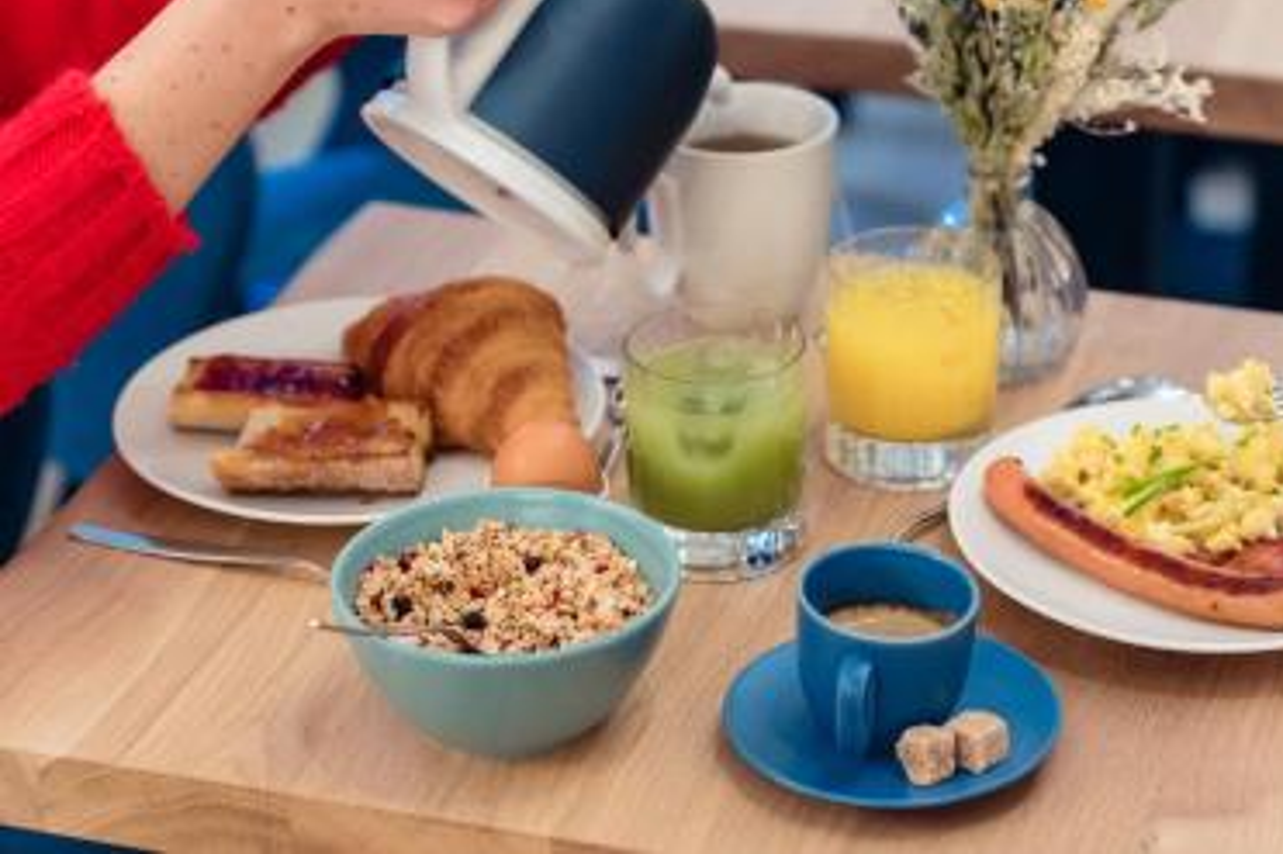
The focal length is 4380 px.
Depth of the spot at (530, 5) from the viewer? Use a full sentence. The z-distance from the camera to the spot at (530, 5) is 2.047 meters.
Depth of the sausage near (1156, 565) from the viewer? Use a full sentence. The z-distance from the camera to the sausage near (1156, 565) is 2.000 meters.
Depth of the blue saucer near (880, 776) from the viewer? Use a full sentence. The z-distance from the camera to the blue saucer near (880, 776) is 1.888 meters.
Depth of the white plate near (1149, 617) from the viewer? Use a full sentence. The z-distance from the camera to the white plate near (1149, 617) is 1.993 meters.
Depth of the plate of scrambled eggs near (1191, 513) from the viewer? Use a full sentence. The z-distance from the camera to the plate of scrambled eggs near (1191, 513) is 2.048 meters.
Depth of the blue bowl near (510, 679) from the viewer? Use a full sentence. The z-distance from the camera to the blue bowl near (510, 679) is 1.858 meters.
